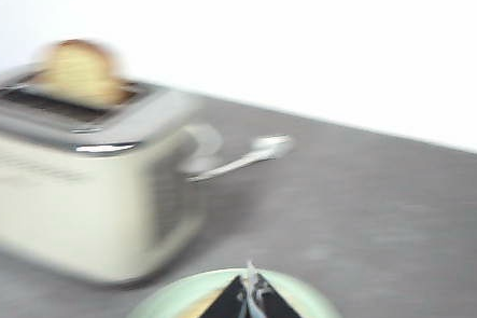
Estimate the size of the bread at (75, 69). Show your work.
True size ~ 8.2 cm
Edges: (45, 61), (123, 82)
Size in the image = sqrt((123 - 45)**2 + (82 - 61)**2) = 81 px
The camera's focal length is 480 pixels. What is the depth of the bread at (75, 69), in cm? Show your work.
Distance = focal length * true size / size in the image = 480 * 8.2 / 81 = 48.6 cm
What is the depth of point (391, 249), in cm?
57.3
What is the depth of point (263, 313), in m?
0.106
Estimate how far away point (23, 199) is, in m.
0.500
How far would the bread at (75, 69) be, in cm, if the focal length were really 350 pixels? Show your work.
Distance = focal length * true size / size in the image = 350 * 8.2 / 81 = 35.4 cm
